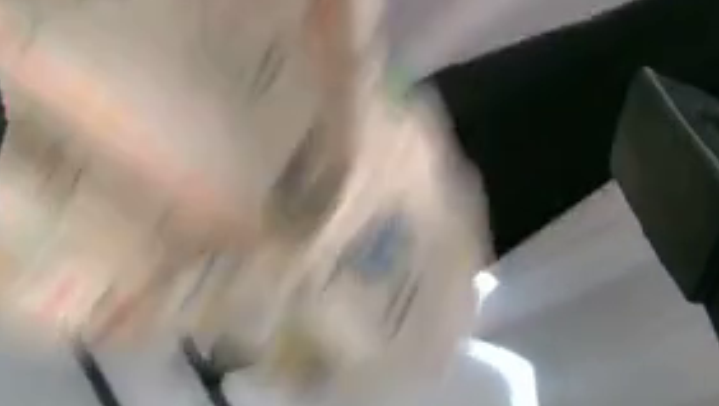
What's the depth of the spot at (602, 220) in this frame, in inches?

Its depth is about 54.1 in.

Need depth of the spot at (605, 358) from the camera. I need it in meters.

Around 1.467 m.

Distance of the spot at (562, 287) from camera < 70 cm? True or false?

False.

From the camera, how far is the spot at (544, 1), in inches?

I'd estimate 50.4 in.

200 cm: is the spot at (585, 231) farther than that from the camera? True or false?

False.

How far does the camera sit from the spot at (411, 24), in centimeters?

145.5 cm from the camera.

